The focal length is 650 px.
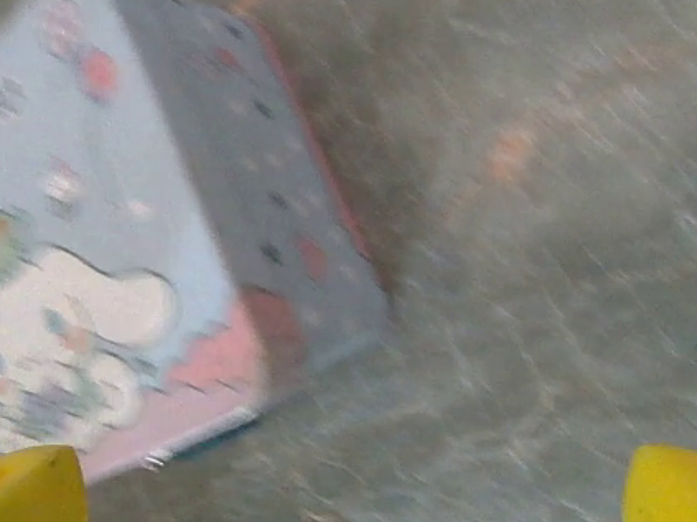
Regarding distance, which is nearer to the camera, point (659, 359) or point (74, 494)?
point (74, 494)

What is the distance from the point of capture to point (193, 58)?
17.9 centimetres

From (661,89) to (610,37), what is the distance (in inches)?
0.79

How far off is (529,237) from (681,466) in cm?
11.3

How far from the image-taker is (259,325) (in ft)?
0.51

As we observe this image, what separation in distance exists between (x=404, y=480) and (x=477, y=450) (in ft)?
0.10

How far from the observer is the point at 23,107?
0.18m

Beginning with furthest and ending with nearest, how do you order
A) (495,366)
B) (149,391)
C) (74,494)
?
(495,366), (149,391), (74,494)

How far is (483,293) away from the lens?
20.1cm

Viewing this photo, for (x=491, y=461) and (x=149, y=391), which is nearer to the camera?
(x=149, y=391)

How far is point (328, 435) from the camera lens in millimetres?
236

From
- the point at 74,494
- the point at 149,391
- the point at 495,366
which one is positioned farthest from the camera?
the point at 495,366

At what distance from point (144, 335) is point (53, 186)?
0.167 ft

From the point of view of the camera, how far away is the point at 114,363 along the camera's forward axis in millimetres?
177

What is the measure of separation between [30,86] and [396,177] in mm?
112

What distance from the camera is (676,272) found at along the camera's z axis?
0.17 m

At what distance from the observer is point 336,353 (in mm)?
189

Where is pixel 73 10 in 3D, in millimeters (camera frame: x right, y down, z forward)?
(-73, -66, 168)

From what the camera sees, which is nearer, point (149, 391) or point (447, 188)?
point (149, 391)

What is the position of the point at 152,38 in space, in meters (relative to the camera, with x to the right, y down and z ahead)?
(-0.052, -0.059, 0.167)

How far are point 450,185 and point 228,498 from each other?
0.516 ft

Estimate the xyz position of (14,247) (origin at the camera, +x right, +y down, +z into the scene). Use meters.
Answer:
(-0.100, -0.004, 0.192)

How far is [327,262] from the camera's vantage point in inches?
7.60
